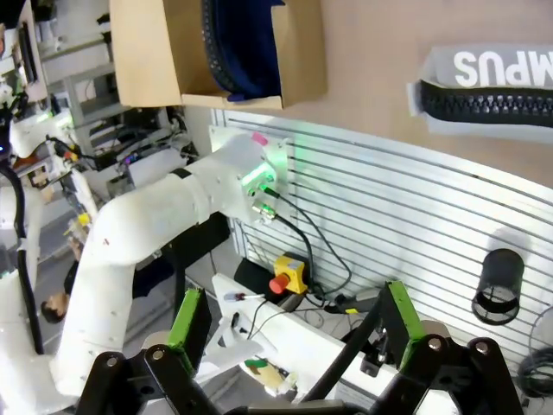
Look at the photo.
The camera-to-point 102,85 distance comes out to 2.29 meters.
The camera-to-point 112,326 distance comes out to 0.43 meters.
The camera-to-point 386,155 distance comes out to 0.50 meters.
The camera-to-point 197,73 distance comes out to 0.41 meters.
